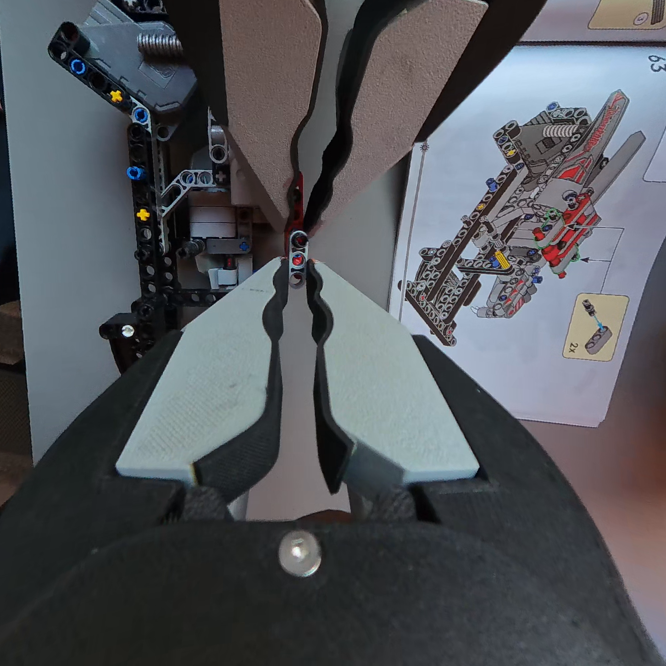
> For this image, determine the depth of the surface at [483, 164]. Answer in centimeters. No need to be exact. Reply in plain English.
The z-distance from the camera to the surface at [483, 164] is 18 centimeters.
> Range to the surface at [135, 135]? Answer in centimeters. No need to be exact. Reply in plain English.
The distance from the camera to the surface at [135, 135] is 14 centimeters.
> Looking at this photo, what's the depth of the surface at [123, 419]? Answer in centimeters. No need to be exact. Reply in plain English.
The estimated depth of the surface at [123, 419] from the camera is 7 centimeters.
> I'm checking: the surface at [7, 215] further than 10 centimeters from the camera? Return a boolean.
True
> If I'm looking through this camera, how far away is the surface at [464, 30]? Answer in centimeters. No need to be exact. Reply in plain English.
Measured from the camera, the surface at [464, 30] is 9 centimeters away.
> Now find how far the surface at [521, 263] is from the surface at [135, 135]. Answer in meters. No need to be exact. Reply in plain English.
As the crow flies, the surface at [135, 135] to the surface at [521, 263] is 0.20 meters.
